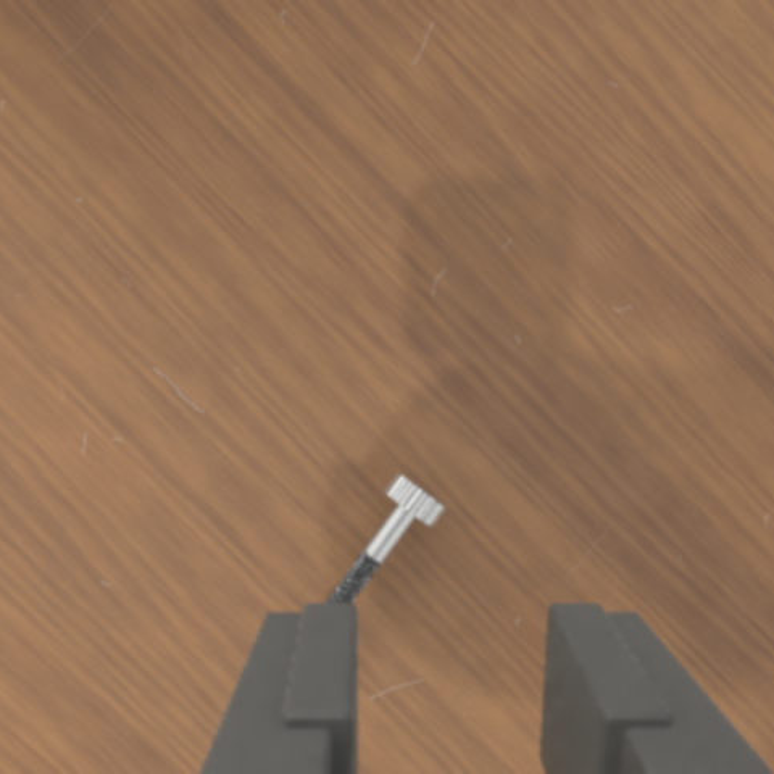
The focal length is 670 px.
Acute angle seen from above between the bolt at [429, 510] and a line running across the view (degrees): 53
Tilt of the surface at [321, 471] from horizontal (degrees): 0
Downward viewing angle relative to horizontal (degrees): 84
